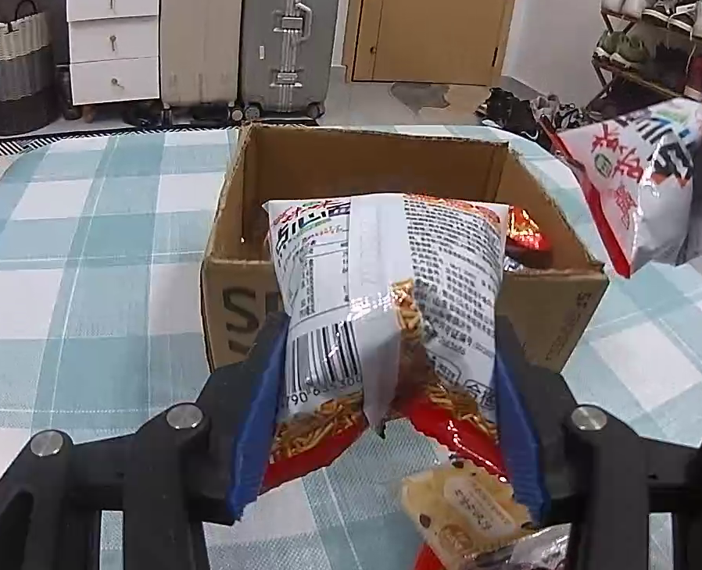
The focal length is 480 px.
Would you say the cardboard box near (x=375, y=162) is behind the spot at pixel (x=224, y=514), depth-wise, from the camera's view? Answer yes or no.

yes

camera to the spot at pixel (x=119, y=379) distance pls
Round it. Use a full sentence.

The distance from the camera to the spot at pixel (x=119, y=379) is 1 ft.

Judging from the image, how far is the spot at pixel (x=263, y=91) from the spot at pixel (x=224, y=514)? Round it. Use a full sentence.

Measured point to point, the spot at pixel (x=263, y=91) and the spot at pixel (x=224, y=514) are 9 ft apart.

